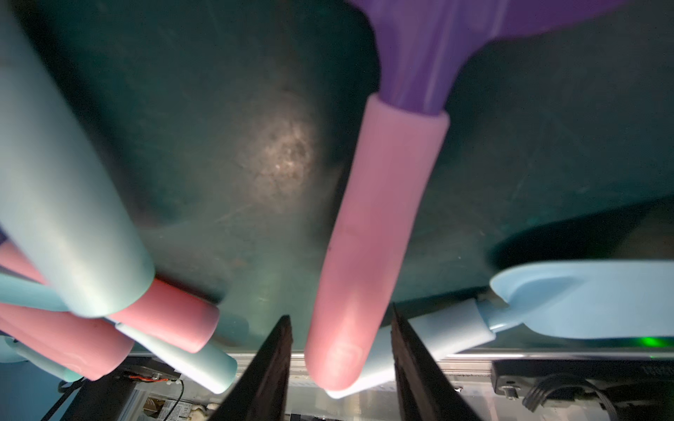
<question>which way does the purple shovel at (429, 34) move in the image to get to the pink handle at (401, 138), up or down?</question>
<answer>Down.</answer>
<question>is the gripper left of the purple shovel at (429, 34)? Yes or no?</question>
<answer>Yes.</answer>
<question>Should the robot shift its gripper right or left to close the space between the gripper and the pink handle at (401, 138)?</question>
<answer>Right.</answer>
